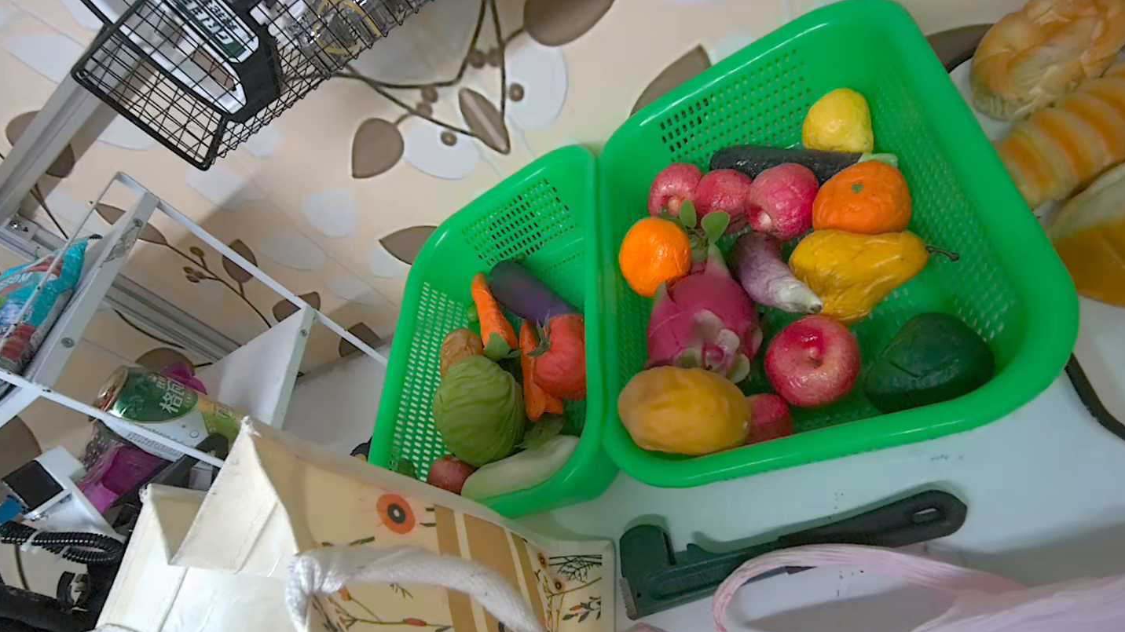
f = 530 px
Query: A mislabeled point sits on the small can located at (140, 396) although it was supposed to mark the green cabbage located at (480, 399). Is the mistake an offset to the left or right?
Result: Left
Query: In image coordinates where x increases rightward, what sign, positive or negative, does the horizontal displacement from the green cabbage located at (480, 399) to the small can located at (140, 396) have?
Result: Negative
